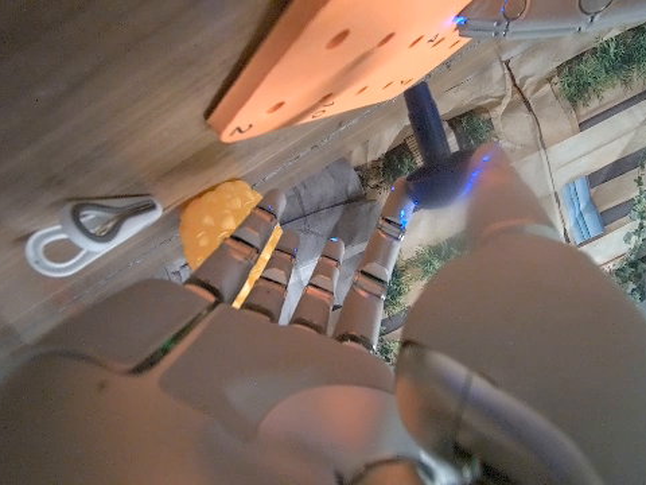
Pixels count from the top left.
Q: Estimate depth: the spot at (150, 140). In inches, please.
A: Maybe 5 inches.
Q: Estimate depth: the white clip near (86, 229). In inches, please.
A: Maybe 5 inches.
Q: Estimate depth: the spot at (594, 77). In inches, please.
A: Maybe 23 inches.
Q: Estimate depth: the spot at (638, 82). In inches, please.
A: Maybe 23 inches.
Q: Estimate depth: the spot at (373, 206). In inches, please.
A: Maybe 23 inches.
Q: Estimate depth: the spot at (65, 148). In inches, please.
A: Maybe 4 inches.
